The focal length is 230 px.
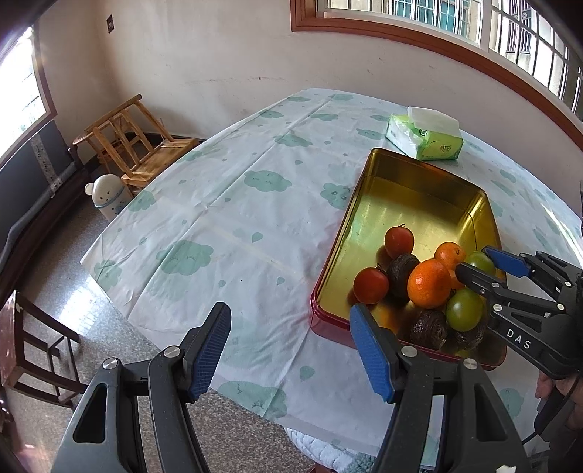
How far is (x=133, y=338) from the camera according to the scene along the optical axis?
73.0 cm

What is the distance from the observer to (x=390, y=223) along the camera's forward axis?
251 millimetres

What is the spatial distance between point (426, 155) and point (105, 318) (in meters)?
1.33

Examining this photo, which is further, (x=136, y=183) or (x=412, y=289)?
(x=136, y=183)

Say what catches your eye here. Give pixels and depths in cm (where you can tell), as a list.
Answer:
- wooden chair (140, 144)
- small white bear-faced bin (108, 196): 95.6 cm
- cloud-print tablecloth (225, 225): 25.5 cm

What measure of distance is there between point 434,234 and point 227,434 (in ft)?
2.69

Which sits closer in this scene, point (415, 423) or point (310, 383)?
point (415, 423)

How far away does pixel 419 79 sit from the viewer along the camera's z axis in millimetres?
587

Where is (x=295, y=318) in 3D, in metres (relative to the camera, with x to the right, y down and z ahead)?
(0.003, 0.070, 0.185)

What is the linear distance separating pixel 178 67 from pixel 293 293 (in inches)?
64.20

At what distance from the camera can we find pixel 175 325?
0.595 ft

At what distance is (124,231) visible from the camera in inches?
10.13

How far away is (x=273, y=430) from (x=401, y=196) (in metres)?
0.76

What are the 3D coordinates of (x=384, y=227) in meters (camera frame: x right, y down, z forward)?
(0.107, -0.011, 0.247)

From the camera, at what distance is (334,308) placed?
0.19m

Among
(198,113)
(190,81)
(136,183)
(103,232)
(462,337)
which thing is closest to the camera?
(462,337)

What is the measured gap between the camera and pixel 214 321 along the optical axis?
92 millimetres

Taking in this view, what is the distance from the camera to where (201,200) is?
0.28m
